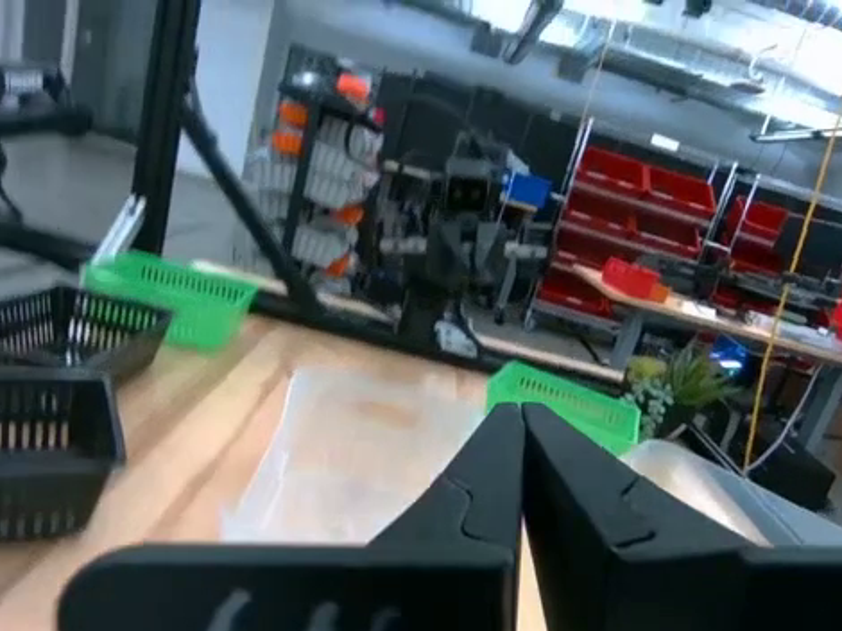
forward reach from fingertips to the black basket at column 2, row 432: 208 mm
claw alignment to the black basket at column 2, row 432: Left 289 mm, down 129 mm
